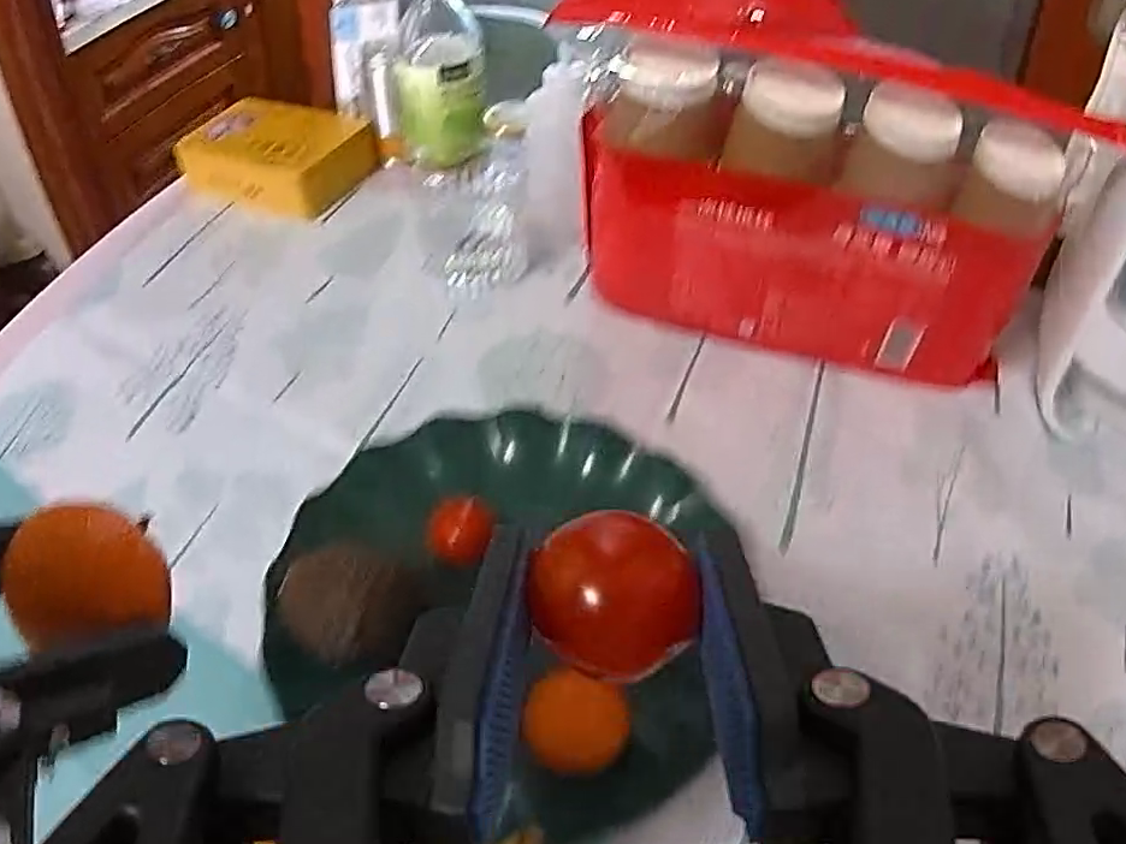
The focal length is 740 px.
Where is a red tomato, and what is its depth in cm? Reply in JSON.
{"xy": [612, 589], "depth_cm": 10.5}
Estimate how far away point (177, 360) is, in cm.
46.3
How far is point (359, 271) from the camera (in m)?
0.537
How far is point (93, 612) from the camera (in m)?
0.110
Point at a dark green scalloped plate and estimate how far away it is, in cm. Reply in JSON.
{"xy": [539, 470], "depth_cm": 39.9}
